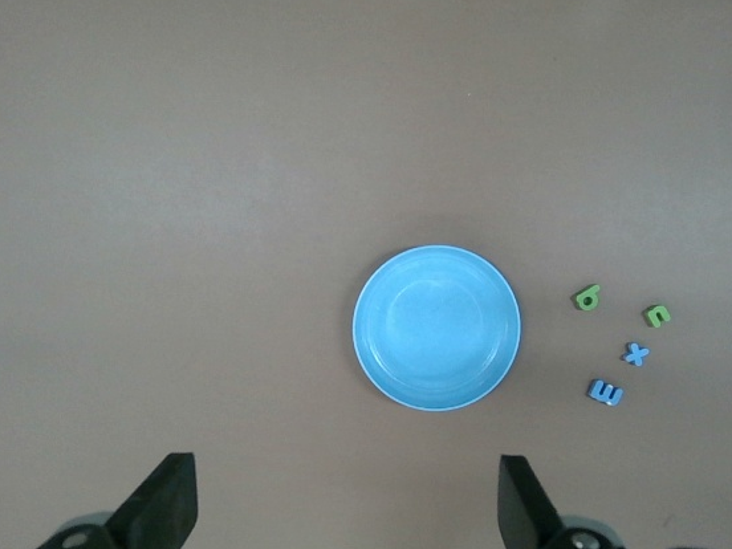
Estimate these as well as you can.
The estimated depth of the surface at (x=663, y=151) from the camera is 619 mm.
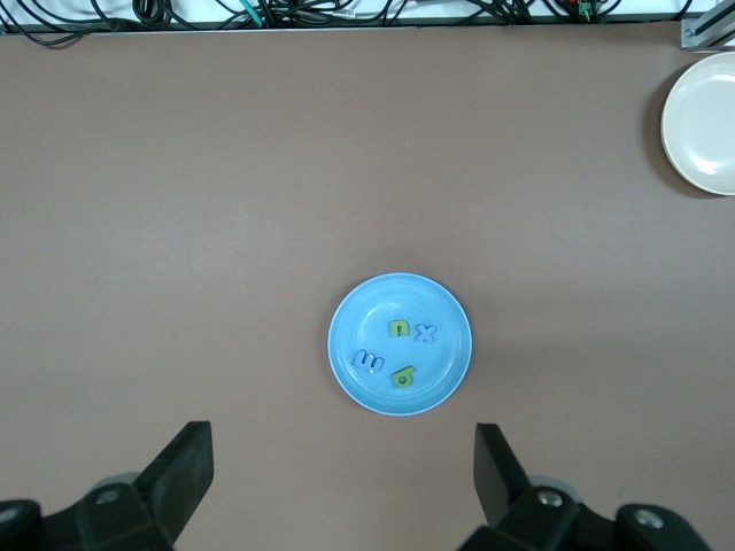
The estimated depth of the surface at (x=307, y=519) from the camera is 647 mm.
